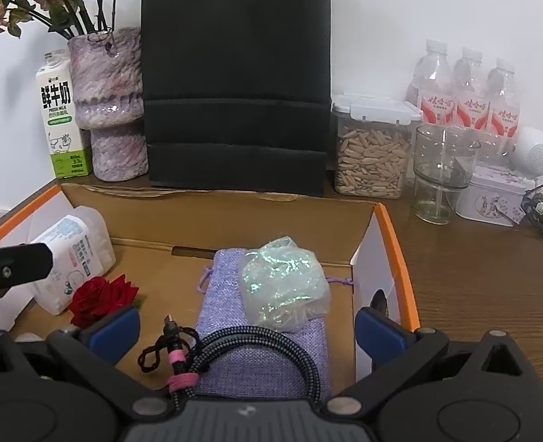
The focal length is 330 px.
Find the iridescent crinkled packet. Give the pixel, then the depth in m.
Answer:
(284, 281), 0.209 m

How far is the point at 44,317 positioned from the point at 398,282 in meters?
0.282

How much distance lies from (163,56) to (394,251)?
1.205 feet

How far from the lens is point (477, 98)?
0.396 meters

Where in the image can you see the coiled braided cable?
(247, 351)

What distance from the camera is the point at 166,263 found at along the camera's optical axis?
306 millimetres

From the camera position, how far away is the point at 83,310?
0.689ft

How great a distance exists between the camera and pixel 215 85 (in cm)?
39.2

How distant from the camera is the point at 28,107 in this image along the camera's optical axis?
56.0 cm

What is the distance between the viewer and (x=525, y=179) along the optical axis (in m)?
0.423

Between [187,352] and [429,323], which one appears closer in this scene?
[187,352]

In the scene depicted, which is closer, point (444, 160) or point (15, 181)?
point (444, 160)

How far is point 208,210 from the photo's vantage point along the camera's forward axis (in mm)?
296

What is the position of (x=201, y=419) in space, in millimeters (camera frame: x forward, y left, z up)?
(50, 12, -35)

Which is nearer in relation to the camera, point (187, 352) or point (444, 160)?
point (187, 352)

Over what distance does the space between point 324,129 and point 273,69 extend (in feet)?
0.317

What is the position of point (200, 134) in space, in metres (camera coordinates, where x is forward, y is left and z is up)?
(0.426, 0.095, 0.116)

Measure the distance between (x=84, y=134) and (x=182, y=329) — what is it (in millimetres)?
453

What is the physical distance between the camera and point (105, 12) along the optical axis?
37.8 cm
